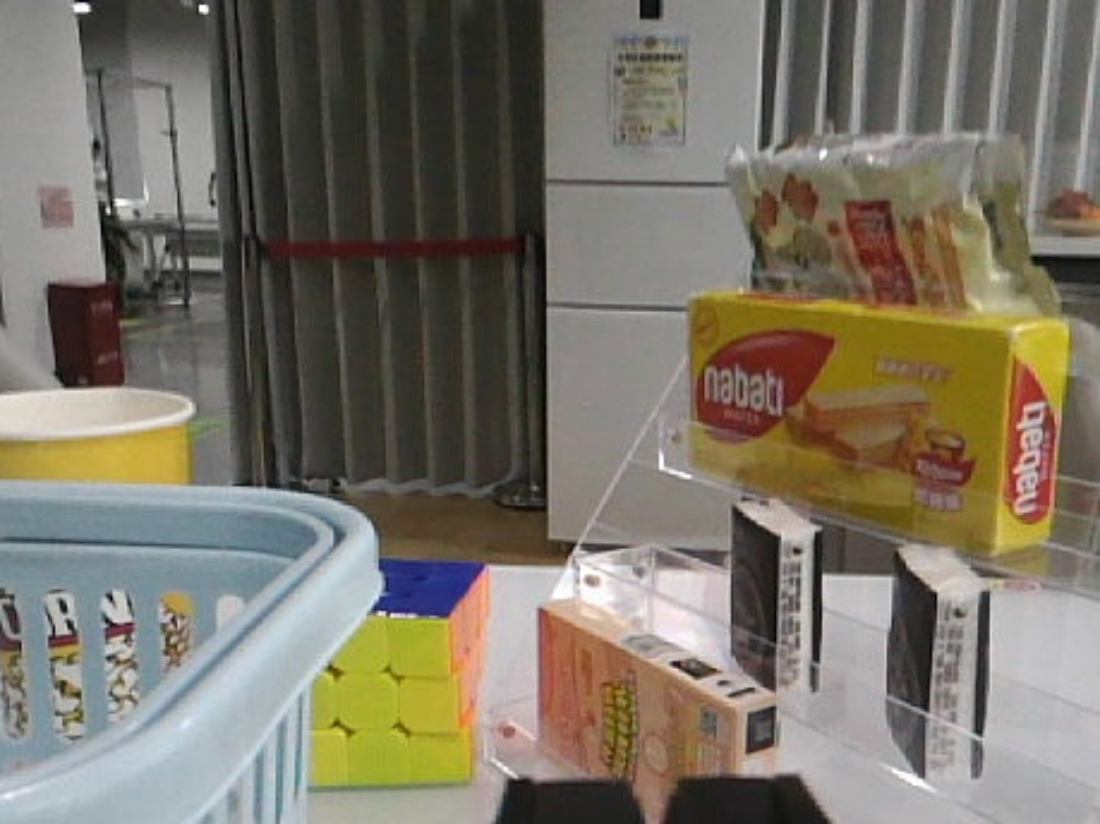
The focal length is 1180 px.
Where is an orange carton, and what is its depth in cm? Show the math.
Position in the image: (909, 420)
Opposite edges: (864, 519), (881, 306)
Size in pixels = √((881 - 864)² + (519 - 306)²) = 214 px
True size ≈ 9.2 cm
Distance from the camera = focal length · true size / size in pixels = 1180 · 9.2 / 214 = 50.7 cm
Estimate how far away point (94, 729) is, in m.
0.399
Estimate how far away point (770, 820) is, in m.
0.107
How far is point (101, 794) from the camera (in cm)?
20.3
